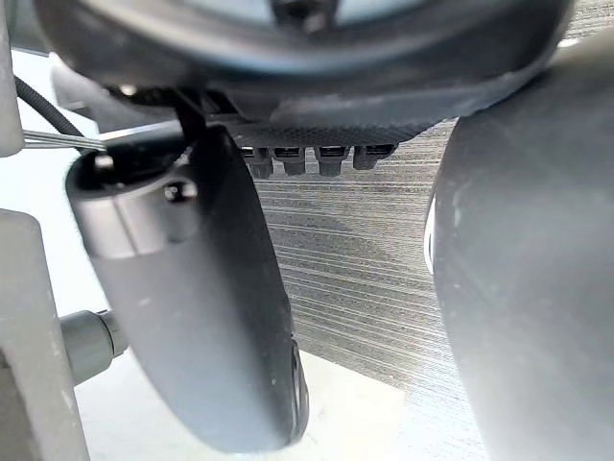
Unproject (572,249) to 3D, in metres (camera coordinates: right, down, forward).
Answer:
(0.070, 0.004, 0.077)

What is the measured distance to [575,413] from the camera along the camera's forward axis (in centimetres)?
9.3

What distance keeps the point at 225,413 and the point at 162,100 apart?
2.55 inches

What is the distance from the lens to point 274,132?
0.257ft

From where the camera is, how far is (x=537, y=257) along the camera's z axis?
81mm

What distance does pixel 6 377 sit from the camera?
0.113 m

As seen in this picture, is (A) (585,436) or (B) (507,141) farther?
(A) (585,436)

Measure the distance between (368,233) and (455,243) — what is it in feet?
1.896

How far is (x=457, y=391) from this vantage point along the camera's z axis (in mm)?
617

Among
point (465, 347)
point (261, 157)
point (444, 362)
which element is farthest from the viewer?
point (444, 362)

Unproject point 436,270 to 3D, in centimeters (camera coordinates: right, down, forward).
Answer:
(3.6, 1.0, 8.5)

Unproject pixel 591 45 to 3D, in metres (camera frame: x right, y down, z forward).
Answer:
(0.062, -0.042, 0.063)

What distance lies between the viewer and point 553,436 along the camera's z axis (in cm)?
10.0

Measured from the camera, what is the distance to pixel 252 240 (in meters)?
0.064

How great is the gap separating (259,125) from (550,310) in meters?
0.097

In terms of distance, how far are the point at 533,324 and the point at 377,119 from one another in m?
0.077

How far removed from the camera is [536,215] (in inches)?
3.09

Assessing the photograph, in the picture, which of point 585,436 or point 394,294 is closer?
point 585,436

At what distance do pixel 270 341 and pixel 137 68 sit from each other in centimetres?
5.8

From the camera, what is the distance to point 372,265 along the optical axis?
2.150ft

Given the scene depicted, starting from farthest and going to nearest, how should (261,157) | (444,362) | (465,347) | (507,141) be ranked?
(444,362) > (261,157) > (465,347) > (507,141)

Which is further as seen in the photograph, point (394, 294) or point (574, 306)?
point (394, 294)

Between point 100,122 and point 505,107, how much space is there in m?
0.083
